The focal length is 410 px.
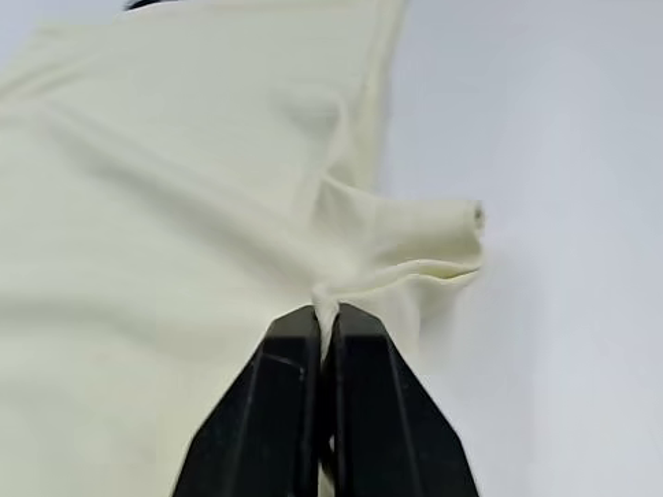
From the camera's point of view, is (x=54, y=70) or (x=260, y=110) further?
(x=54, y=70)

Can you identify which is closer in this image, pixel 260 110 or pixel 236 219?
pixel 236 219

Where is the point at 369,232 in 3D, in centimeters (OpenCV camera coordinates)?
(1.5, -0.6, 16.4)

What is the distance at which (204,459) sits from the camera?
2.30 inches

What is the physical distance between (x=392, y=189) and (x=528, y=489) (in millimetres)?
126

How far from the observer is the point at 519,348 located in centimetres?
13.6

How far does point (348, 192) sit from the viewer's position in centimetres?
17.9

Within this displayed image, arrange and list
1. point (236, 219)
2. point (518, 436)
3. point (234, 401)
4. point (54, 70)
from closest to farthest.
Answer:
point (234, 401) → point (518, 436) → point (236, 219) → point (54, 70)

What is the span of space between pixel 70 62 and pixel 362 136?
275 mm

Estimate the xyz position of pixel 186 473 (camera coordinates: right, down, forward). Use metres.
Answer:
(-0.021, 0.032, 0.057)

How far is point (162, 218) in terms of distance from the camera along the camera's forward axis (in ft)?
0.664

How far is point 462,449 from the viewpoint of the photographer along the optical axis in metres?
0.059

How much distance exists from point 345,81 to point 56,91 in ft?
0.726

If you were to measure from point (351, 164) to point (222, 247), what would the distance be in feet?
0.237

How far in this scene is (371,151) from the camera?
212 millimetres

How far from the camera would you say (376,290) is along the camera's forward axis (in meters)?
0.141

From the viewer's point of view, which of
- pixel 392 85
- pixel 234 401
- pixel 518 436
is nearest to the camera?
pixel 234 401

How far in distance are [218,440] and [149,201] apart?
0.176m

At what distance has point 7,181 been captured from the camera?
0.821ft

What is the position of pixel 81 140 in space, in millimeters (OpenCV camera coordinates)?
(-155, -66, 265)

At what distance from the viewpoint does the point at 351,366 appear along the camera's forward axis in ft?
0.227

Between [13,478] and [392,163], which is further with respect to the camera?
[392,163]

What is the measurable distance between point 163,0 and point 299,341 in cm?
42.9
